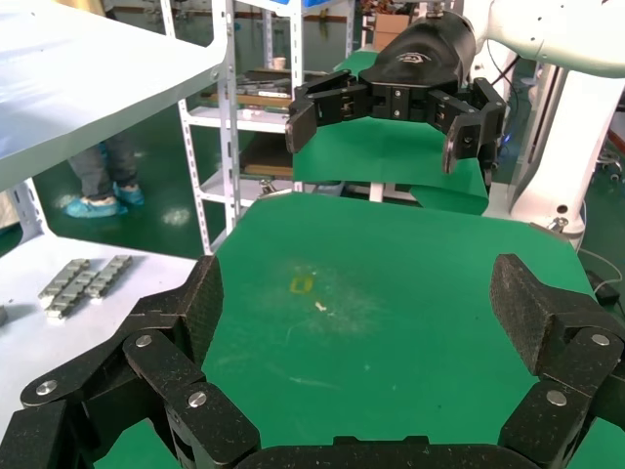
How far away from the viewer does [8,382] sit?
24.25 inches

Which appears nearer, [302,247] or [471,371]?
[471,371]

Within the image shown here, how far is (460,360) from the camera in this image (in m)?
0.54

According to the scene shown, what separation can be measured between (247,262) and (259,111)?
121.2cm

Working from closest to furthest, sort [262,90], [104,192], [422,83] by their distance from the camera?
[422,83]
[262,90]
[104,192]

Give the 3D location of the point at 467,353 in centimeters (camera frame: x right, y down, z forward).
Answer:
(20.2, 15.5, 54.5)

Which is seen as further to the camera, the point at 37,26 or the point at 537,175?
the point at 537,175

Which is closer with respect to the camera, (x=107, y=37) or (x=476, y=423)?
(x=476, y=423)

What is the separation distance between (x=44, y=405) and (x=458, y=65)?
352mm

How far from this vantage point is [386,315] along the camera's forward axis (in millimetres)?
599

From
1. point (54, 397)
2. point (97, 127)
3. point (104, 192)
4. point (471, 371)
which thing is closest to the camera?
point (54, 397)

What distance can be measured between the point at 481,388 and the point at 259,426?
265 mm

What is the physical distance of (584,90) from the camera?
1629mm

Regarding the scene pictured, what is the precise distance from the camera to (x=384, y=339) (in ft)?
1.84

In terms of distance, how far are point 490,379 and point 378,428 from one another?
0.16 m

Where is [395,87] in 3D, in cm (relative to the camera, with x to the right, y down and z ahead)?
(6.4, -11.2, 32.2)

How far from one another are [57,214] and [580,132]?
8.811 ft

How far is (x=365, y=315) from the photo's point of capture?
0.60 meters

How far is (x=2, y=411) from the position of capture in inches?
22.66

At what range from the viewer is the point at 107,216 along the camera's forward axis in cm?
245.6

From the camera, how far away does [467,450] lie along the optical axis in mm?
69

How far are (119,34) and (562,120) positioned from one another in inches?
67.15

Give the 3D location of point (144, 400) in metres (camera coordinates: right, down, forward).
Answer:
(-0.042, 0.041, 0.105)
